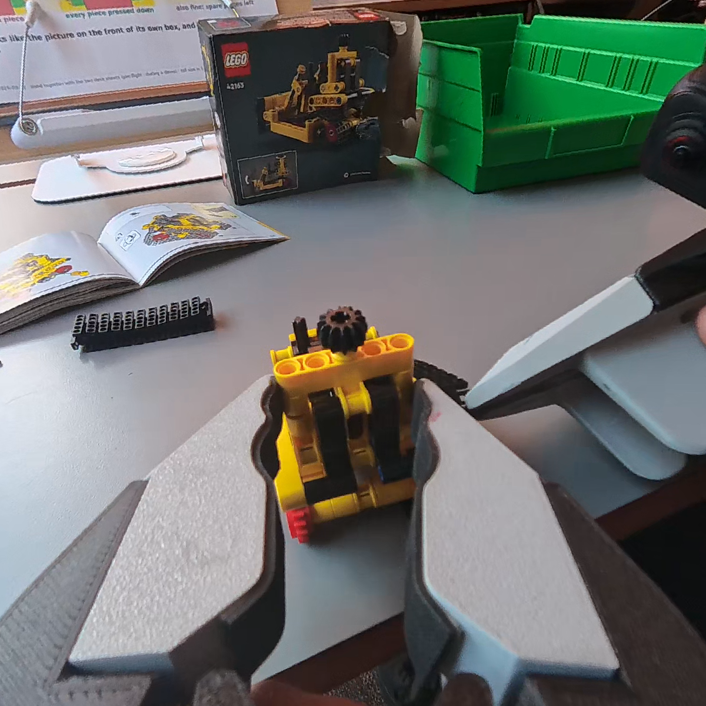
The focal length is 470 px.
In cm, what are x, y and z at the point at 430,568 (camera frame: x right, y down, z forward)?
(1.2, 3.5, 7.1)

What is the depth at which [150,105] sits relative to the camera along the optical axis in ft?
1.426

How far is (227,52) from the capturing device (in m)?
0.382

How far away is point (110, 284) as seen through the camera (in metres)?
0.314

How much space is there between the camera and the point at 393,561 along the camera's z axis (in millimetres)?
153

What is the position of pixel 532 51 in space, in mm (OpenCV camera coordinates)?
(211, -346, 633)

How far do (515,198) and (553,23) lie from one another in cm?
29.5

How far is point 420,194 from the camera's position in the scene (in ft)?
1.493

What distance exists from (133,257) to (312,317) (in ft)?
0.494

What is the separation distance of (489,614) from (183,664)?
0.043 metres

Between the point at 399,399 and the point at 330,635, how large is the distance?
0.075 meters

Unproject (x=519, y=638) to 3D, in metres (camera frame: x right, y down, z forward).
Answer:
(0.023, 0.040, 0.060)

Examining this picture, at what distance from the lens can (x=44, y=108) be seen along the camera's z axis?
1.333 feet

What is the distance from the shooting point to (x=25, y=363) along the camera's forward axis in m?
0.259

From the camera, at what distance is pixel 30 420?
0.719 feet

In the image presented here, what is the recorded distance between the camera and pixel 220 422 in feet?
0.354

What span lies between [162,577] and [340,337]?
7.2 cm
